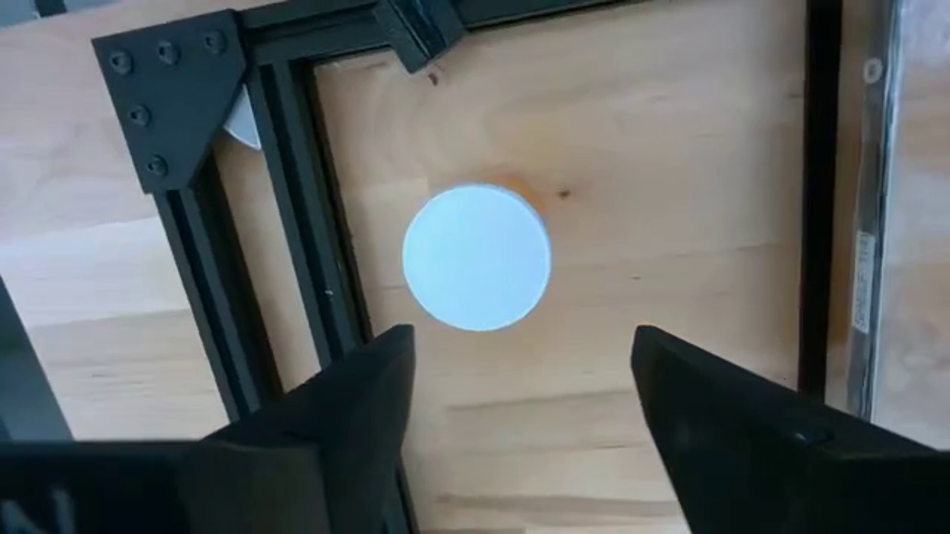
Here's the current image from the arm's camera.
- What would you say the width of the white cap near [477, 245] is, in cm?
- Best guess: 4.4 cm.
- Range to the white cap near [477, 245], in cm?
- The camera is 14.2 cm from the white cap near [477, 245].
